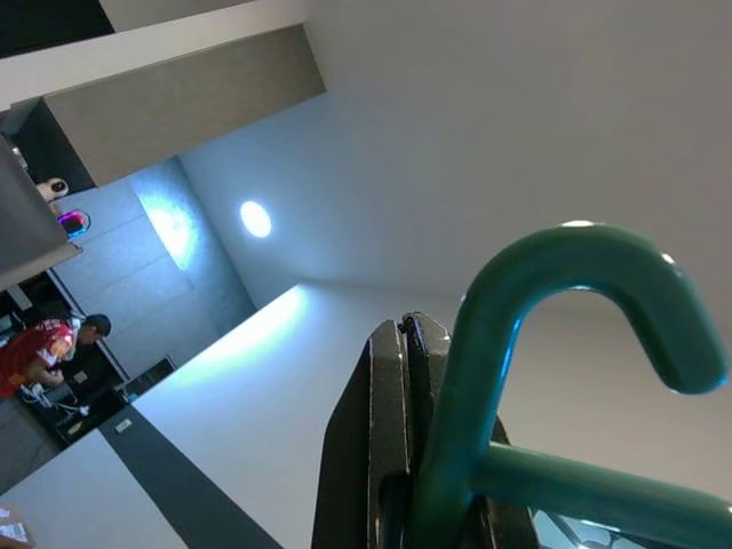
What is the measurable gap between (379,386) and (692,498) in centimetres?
4.6

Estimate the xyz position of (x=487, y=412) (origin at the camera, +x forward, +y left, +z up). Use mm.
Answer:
(64, -17, -19)

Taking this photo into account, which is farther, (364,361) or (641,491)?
(364,361)

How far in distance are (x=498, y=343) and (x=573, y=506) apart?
24mm

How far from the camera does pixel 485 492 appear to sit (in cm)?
6.3

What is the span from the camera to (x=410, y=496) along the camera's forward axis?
65 mm

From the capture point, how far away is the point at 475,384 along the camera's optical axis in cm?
6.4

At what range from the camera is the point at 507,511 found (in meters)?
0.062

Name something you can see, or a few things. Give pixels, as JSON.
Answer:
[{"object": "round ceiling lamp", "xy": [254, 219]}]

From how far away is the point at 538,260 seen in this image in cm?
6.3

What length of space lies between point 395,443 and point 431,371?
1.5cm

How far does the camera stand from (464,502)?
64mm

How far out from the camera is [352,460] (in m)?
0.067

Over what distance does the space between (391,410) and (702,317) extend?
4.6cm

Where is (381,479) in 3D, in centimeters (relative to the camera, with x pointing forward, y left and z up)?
(6.3, -0.2, -2.8)

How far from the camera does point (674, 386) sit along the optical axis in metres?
0.066
